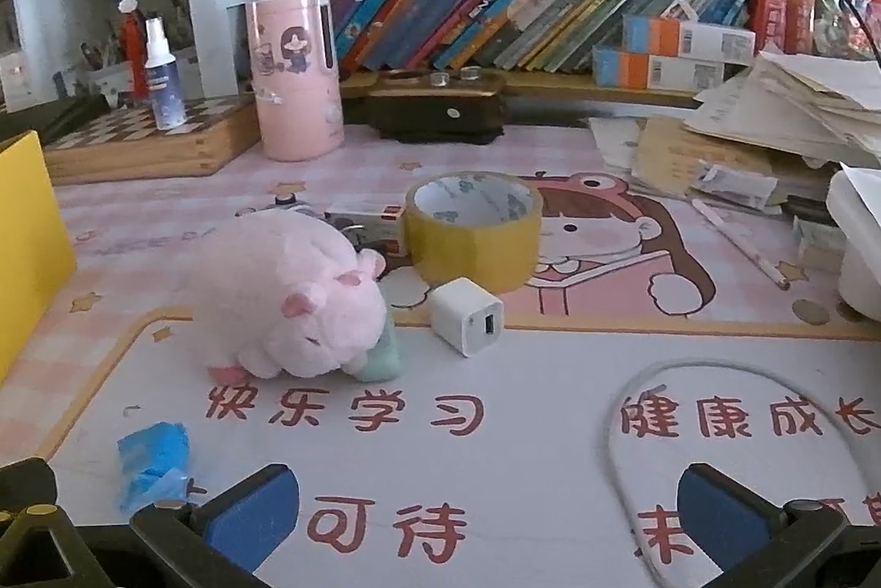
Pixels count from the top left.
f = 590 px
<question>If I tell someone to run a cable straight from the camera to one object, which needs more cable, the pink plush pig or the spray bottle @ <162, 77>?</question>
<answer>The spray bottle.</answer>
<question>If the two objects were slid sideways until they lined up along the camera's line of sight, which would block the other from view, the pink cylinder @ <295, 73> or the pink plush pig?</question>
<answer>The pink plush pig.</answer>
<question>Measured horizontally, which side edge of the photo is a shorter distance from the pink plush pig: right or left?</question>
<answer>Left.</answer>
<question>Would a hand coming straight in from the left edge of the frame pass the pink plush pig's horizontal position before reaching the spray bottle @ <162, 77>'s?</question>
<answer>No.</answer>
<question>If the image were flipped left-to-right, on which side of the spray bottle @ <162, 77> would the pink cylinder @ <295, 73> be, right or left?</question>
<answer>Left.</answer>
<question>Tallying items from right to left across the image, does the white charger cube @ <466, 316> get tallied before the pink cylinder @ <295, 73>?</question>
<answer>Yes.</answer>
